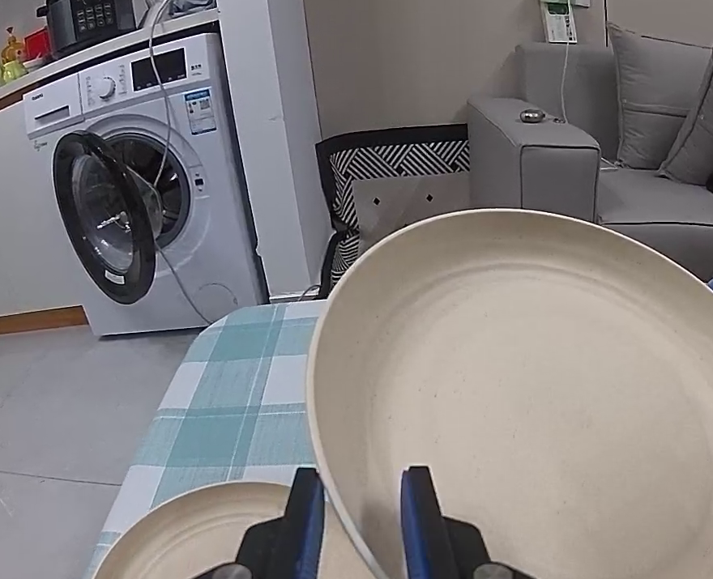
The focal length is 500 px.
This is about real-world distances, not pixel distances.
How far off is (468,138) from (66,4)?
1382 millimetres

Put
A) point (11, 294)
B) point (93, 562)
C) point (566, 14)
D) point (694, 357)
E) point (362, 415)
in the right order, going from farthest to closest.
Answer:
point (11, 294)
point (566, 14)
point (93, 562)
point (694, 357)
point (362, 415)

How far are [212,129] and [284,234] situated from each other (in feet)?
1.154

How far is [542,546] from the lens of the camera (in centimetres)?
12.3

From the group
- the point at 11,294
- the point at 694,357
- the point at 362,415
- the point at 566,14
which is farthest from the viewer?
the point at 11,294

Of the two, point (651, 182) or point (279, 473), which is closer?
point (279, 473)

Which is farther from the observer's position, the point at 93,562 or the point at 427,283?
the point at 93,562

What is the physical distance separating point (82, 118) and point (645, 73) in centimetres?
161.7

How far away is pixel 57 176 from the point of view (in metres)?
1.170

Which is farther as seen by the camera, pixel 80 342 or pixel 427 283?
pixel 80 342

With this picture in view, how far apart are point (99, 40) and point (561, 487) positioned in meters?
1.517

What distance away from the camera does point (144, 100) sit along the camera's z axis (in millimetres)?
1131

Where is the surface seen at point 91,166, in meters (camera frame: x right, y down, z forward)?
(-0.695, -0.344, 1.160)

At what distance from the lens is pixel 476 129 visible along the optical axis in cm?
144.6

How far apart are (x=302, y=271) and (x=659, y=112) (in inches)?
47.11

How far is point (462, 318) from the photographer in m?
0.184

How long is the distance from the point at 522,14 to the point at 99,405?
1804 millimetres

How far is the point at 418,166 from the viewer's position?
174.7 centimetres

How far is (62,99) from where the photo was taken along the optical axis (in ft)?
3.695

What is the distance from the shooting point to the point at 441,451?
0.144 m

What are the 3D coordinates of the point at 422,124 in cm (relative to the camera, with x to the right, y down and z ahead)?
(22.9, -59.0, 169.0)

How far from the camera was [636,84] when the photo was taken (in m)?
1.264

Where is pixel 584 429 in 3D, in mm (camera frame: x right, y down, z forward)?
(79, 47, 154)
